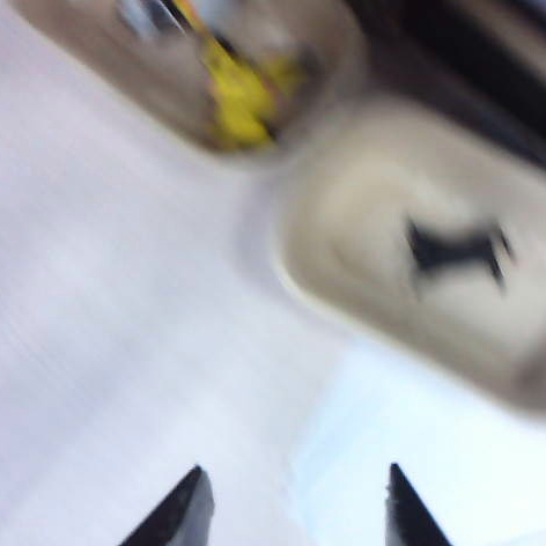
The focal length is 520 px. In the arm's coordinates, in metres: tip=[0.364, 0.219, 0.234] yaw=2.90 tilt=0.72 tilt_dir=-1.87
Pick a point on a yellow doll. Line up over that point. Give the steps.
Yellow doll: pixel (242, 101)
Spot straight below the gripper: (320, 394)
Gap right in the picture ≈ -0.046 m
Gap up in the picture ≈ 0.156 m
Picture right, in the arm's axes = (cos(yaw), sin(yaw)) = (cos(2.90), sin(2.90)) = (-0.971, 0.239)
Picture up, in the arm's axes = (-sin(yaw), cos(yaw)) = (-0.239, -0.971)
Move = gap right × picture right + gap up × picture up = -0.046 × (-0.971, 0.239) + 0.156 × (-0.239, -0.971) = (0.007, -0.162) m
Target = tip + move = (0.364, 0.219) + (0.007, -0.162) = (0.371, 0.057) m
Length of the move = √(0.007² + (-0.162)²) = 0.162 m
Already lined up (within 0.02 m)? 0.162 ≥ 0.02, so no
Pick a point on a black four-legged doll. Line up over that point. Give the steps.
Black four-legged doll: pixel (454, 251)
Spot straight below the gripper: (320, 394)
Gap right in the picture ≈ 0.071 m
Gap up in the picture ≈ 0.079 m
Picture right, in the arm's axes = (cos(yaw), sin(yaw)) = (cos(2.90), sin(2.90)) = (-0.971, 0.239)
Picture up, in the arm's axes = (-sin(yaw), cos(yaw)) = (-0.239, -0.971)
Move = gap right × picture right + gap up × picture up = 0.071 × (-0.971, 0.239) + 0.079 × (-0.239, -0.971) = (-0.088, -0.060) m
Target = tip + move = (0.364, 0.219) + (-0.088, -0.060) = (0.276, 0.159) m
Length of the move = √((-0.088)² + (-0.060)²) = 0.107 m
Already lined up (within 0.02 m)? 0.107 ≥ 0.02, so no
